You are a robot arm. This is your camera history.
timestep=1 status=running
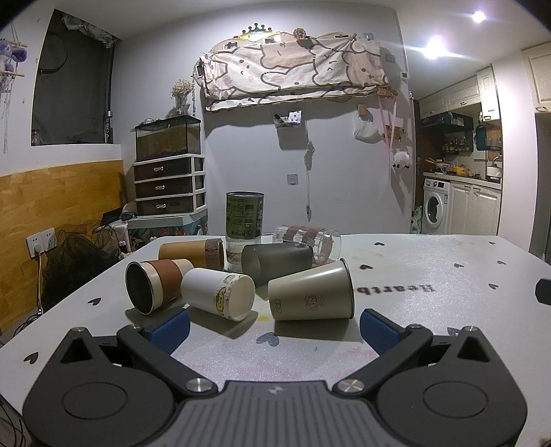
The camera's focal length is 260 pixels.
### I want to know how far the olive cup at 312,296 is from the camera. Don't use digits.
Twelve inches.

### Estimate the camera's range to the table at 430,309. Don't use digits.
Thirteen inches.

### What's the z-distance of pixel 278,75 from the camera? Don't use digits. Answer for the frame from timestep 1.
Forty-two inches.

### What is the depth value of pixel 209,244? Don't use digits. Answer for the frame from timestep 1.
Eighteen inches.

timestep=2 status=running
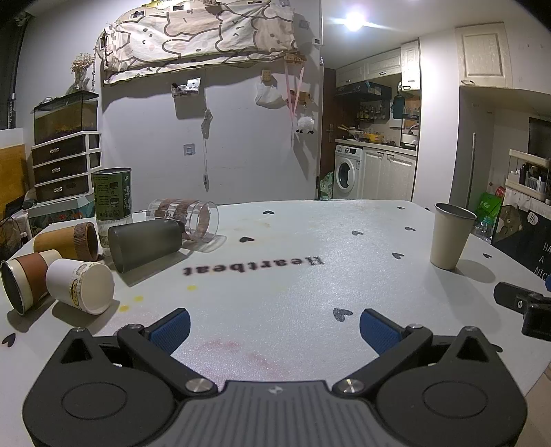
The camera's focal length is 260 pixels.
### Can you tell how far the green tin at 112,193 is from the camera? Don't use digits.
Fourteen inches.

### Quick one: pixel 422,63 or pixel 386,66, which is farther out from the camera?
Pixel 386,66.

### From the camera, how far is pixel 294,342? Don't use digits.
Ten inches.

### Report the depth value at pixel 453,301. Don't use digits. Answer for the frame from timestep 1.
Fourteen inches.

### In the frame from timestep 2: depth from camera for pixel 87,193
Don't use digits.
Thirty-five inches.

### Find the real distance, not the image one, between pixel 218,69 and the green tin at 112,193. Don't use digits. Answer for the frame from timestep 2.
Thirty-nine inches.

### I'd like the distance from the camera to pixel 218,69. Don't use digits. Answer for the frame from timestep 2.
Thirty-nine inches.

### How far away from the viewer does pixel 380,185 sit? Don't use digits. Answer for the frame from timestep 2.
Ninety-four inches.

